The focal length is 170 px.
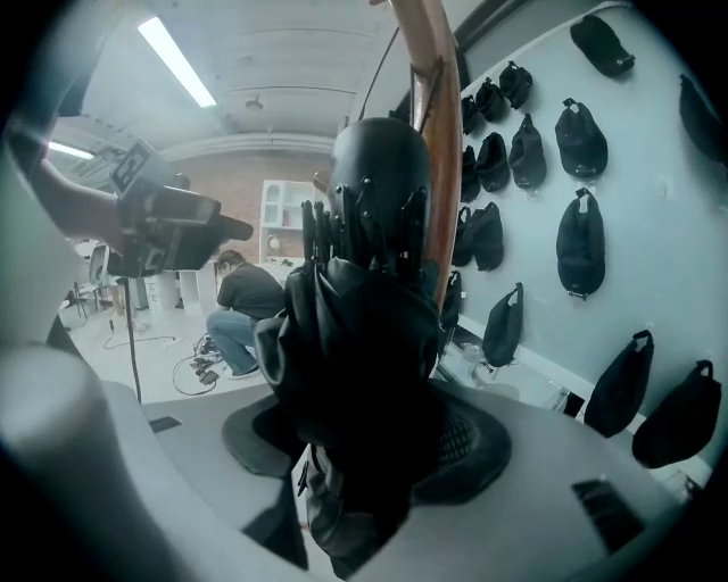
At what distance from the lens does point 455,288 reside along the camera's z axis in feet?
2.397

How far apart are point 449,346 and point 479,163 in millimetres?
951

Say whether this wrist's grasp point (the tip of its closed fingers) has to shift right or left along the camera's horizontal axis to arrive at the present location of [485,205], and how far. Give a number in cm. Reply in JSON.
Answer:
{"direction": "right", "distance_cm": 50.2}

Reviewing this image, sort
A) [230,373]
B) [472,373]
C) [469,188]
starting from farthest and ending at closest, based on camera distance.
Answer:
[230,373]
[472,373]
[469,188]

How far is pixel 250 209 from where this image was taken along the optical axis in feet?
7.279

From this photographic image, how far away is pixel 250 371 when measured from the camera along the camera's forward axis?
1142 millimetres

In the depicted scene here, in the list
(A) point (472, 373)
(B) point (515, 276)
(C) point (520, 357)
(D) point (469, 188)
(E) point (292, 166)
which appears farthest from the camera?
(E) point (292, 166)

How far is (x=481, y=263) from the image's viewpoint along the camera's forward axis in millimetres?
581

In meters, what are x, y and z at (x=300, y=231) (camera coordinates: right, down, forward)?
(-0.949, -0.876, 2.364)

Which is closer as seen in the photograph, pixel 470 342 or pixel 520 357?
pixel 520 357

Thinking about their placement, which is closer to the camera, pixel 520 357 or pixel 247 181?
pixel 520 357

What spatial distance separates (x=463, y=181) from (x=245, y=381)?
1861 mm

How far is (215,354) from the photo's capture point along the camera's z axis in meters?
1.269

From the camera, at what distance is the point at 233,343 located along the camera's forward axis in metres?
1.076

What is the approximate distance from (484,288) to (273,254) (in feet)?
8.513

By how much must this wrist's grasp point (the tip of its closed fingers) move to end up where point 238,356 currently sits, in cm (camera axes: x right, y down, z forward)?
(-96.6, 44.9, 98.8)

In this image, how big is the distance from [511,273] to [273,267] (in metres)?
2.306

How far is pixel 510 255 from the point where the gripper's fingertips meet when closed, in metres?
0.669

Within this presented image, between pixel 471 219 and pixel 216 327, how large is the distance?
1581mm

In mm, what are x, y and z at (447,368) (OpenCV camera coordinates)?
(495, 472, 930)

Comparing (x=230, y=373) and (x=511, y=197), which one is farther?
(x=230, y=373)

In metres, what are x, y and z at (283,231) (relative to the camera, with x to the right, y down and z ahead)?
(-1.199, -0.876, 2.313)

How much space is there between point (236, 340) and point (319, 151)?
110.61 inches

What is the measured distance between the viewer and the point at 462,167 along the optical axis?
0.579m

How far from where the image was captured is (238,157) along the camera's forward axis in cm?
194.7

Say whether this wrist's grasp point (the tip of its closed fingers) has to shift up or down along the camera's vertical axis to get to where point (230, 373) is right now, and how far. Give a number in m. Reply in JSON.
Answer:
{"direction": "down", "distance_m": 0.609}

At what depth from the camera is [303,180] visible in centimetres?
230.6
